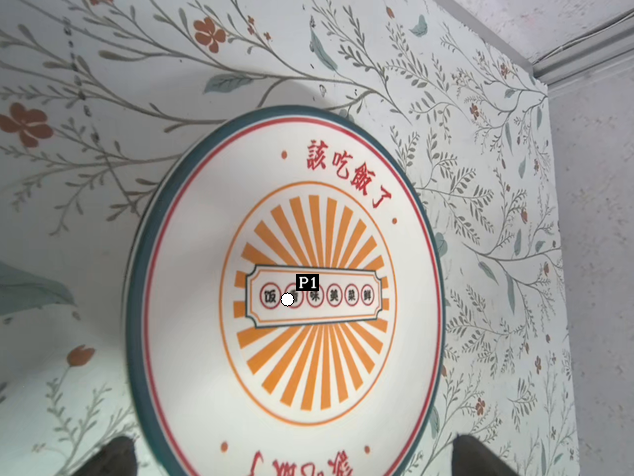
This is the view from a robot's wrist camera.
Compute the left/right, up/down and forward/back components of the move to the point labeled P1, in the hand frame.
left by 0.1 in, up by 0.1 in, forward by 2.8 in
